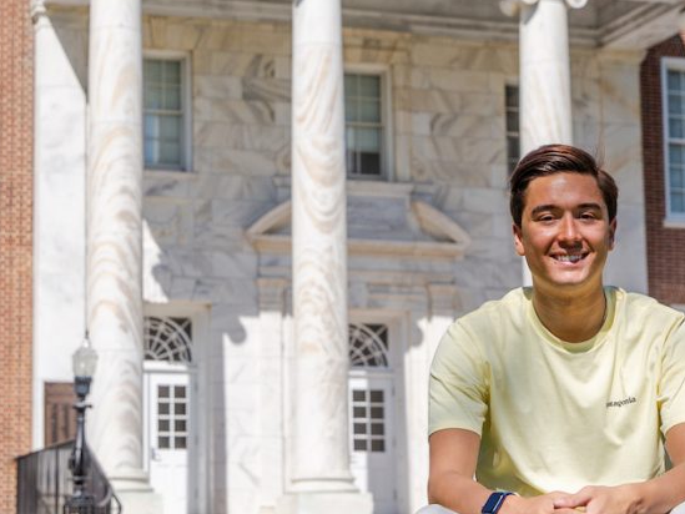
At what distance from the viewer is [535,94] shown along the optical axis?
24892 mm

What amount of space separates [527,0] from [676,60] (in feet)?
20.3

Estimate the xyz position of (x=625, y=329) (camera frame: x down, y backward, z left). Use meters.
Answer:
(0.16, -3.94, -0.61)

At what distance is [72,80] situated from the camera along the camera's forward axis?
26.8 metres

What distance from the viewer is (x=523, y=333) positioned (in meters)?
3.92

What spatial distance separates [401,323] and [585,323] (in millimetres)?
24927

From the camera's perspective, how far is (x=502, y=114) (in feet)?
96.9

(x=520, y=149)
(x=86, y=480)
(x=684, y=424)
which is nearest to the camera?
(x=684, y=424)

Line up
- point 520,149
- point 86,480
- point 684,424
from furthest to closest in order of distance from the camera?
point 520,149 → point 86,480 → point 684,424

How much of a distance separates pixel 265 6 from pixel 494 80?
415cm

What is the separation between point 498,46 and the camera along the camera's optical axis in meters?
29.6

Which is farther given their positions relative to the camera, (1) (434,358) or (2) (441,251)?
(2) (441,251)

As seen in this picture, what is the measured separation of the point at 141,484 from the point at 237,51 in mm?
8183

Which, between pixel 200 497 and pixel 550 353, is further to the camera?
pixel 200 497

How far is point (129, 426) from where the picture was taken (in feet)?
73.3

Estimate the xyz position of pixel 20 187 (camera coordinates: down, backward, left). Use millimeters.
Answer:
(-1005, -26524, 4673)

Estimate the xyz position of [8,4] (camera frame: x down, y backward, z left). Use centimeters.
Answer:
(-369, -2671, 489)

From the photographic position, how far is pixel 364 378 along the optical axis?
28.6 metres

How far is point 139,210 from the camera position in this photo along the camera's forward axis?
2303 cm

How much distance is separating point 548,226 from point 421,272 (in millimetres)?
24880

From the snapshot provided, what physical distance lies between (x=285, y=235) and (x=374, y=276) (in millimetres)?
1684

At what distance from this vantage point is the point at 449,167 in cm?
2912

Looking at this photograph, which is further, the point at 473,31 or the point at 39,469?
the point at 473,31
